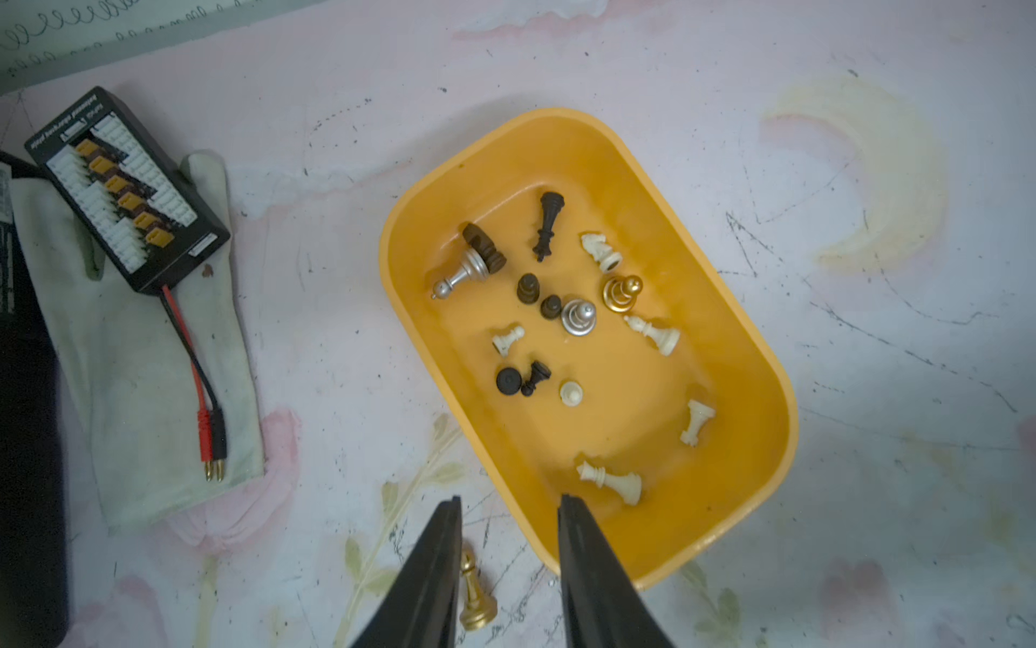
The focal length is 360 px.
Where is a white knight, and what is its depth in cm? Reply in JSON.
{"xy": [600, 253], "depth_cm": 26.4}
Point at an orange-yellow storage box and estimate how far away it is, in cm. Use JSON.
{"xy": [628, 425], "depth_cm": 25.7}
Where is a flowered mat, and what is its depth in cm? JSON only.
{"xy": [898, 392], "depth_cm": 25.9}
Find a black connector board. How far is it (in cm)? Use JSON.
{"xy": [129, 186], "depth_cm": 26.0}
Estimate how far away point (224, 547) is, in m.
0.256
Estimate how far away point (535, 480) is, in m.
0.248
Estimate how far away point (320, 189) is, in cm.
28.8
